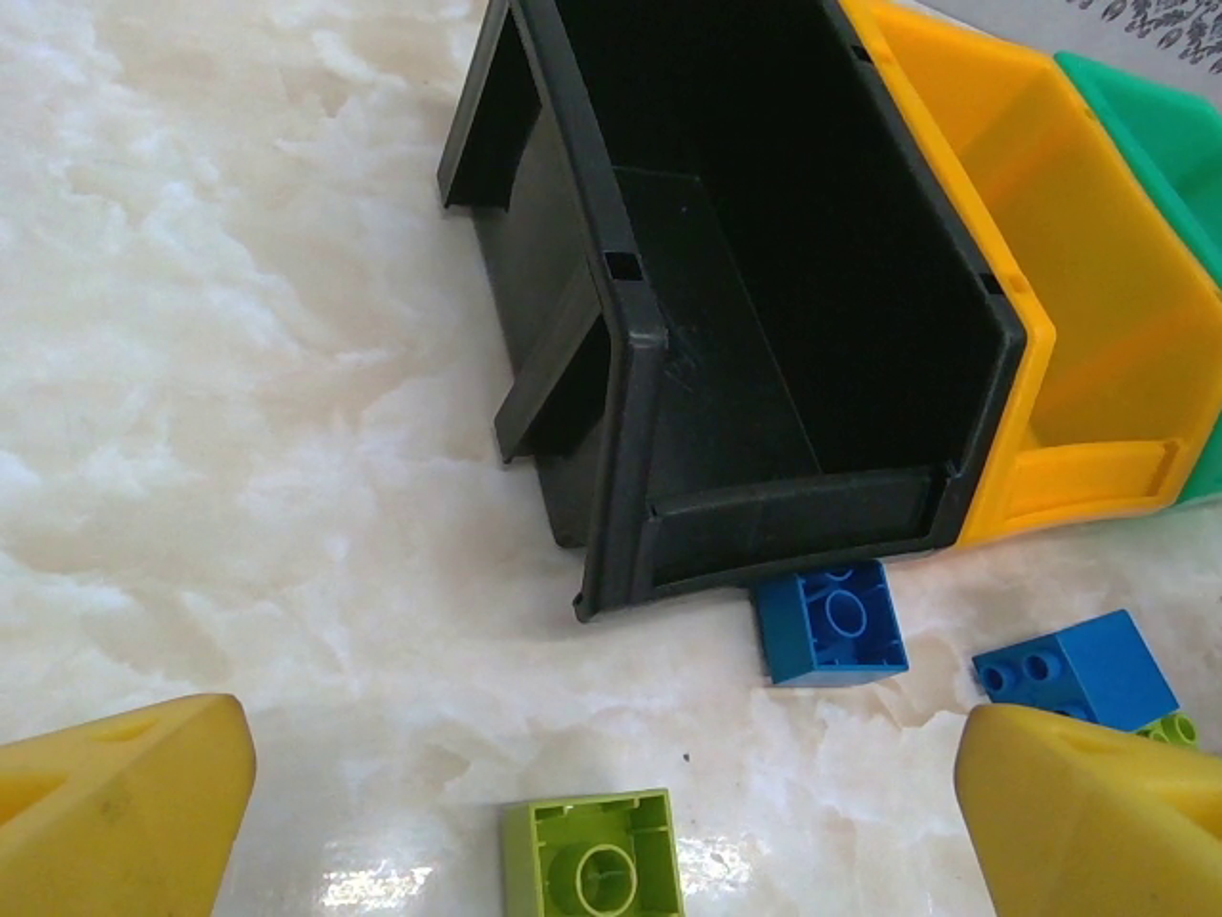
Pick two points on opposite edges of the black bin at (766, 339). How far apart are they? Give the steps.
Physical size ~ 13.1 cm
Edge pixels: (501, 317), (962, 225)
Size in the image = sqrt((962 - 501)**2 + (317 - 225)**2) = 470 px
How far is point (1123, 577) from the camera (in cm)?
29.5
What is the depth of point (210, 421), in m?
0.18
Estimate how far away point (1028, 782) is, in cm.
8.0
